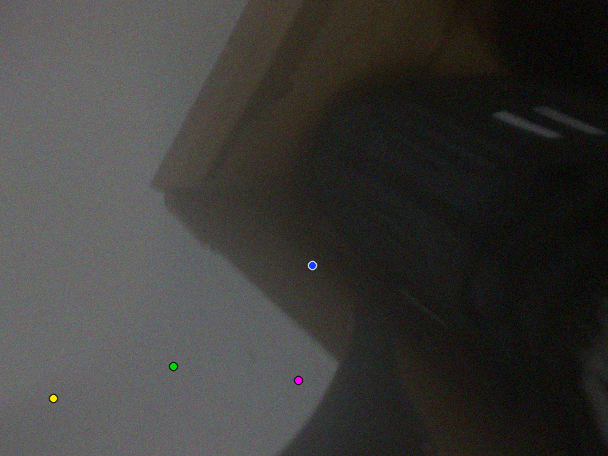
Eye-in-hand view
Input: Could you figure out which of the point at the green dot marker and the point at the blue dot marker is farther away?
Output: point at the green dot marker
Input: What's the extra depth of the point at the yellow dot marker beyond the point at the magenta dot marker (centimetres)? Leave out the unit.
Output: 10.3
